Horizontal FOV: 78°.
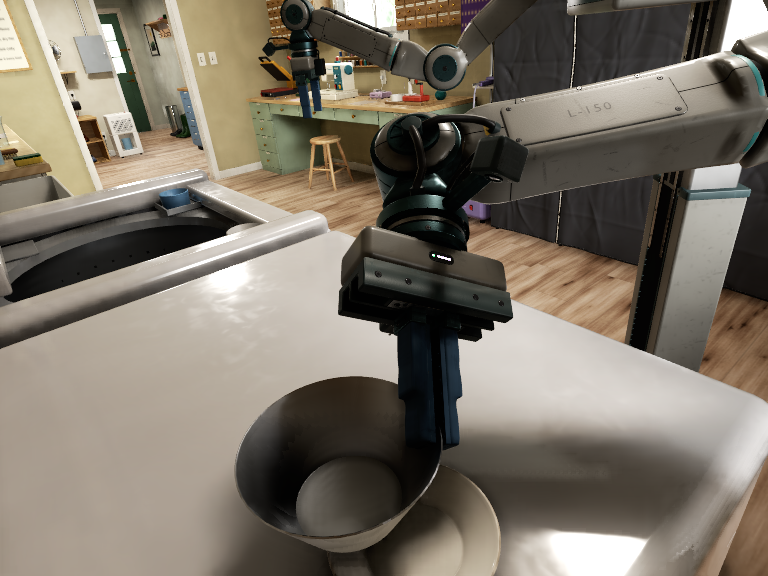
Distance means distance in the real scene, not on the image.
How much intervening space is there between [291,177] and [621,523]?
506.0 centimetres

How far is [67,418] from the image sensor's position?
1.503 ft

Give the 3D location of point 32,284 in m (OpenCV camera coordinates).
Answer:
(-0.793, -0.008, 1.064)

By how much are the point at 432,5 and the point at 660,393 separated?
3596 millimetres

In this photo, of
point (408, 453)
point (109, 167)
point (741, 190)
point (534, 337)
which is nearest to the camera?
point (408, 453)

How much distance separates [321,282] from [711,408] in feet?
1.540

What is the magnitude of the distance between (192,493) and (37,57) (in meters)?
5.012

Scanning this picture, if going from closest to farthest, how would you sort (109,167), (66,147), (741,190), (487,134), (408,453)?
(408,453) → (487,134) → (741,190) → (66,147) → (109,167)

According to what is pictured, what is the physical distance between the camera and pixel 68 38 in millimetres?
6459

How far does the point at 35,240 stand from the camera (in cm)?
117.4

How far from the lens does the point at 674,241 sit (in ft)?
3.153

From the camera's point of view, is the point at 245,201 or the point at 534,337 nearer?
the point at 534,337

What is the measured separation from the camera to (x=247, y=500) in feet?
0.813

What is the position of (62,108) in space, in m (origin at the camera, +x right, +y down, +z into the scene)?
(-2.854, -1.594, 4.189)

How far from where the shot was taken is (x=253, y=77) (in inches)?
203.45

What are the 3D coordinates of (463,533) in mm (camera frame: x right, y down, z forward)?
(52, 160, 308)

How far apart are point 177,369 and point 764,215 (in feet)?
8.028

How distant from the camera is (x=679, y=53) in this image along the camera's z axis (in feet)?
6.760

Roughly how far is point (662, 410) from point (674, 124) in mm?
232

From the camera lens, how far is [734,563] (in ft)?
3.859

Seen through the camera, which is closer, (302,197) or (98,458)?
(98,458)

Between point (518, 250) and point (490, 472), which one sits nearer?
point (490, 472)

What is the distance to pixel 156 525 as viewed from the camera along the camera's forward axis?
13.54 inches
